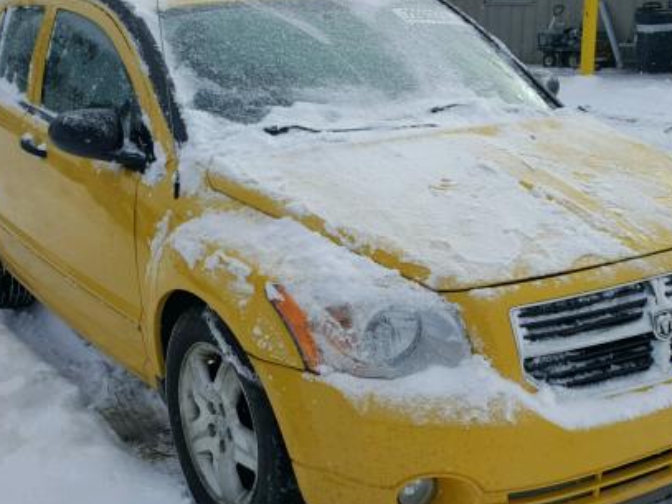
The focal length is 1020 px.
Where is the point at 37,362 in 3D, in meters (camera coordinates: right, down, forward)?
(-1.32, 0.49, 4.58)

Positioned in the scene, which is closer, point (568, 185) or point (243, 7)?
point (568, 185)

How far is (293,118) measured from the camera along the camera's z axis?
3584 millimetres

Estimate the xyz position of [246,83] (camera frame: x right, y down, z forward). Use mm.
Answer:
(-317, -599, 3684)

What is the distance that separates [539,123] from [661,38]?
38.1 feet

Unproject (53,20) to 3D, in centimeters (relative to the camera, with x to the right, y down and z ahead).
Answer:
(-119, -98, 441)

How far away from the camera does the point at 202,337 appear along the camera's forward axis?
306 centimetres

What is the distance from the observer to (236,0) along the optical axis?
4016 millimetres

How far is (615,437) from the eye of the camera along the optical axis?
8.58 ft

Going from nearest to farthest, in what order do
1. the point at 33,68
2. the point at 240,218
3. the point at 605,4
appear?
1. the point at 240,218
2. the point at 33,68
3. the point at 605,4

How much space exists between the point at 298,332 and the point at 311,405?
19cm

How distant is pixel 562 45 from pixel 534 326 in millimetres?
14493

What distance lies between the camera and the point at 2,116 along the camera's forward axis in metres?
4.78

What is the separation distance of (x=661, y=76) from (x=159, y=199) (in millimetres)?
12675

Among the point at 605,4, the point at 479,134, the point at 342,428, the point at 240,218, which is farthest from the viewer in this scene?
the point at 605,4

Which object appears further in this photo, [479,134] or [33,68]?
[33,68]

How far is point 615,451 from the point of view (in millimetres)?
2623

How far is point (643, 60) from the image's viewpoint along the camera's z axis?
14.9 metres

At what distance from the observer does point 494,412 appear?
2528 millimetres

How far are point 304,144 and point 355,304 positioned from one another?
0.94 metres

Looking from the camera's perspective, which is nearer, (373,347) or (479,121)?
(373,347)

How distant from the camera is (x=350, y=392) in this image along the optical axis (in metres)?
2.58

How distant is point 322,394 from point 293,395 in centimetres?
10
